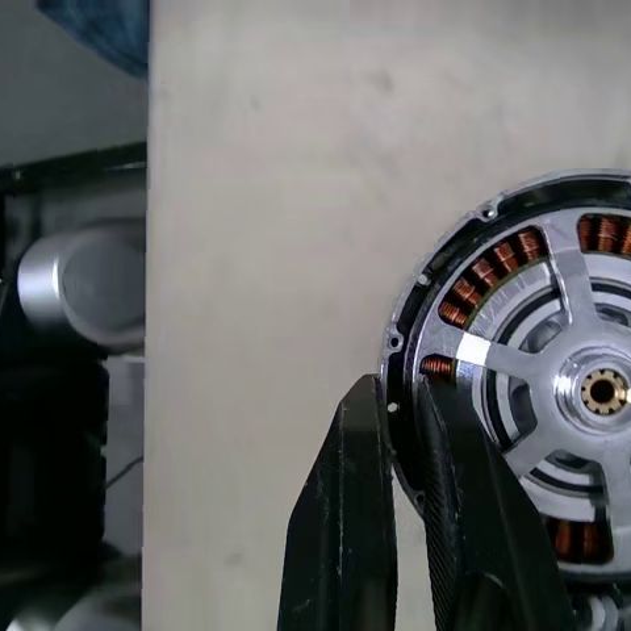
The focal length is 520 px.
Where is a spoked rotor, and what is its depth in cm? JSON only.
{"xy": [600, 391], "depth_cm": 9.1}
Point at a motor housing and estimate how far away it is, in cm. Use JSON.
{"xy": [607, 237], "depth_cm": 9.6}
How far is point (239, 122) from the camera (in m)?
0.18
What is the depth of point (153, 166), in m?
0.19
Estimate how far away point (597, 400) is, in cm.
9.1
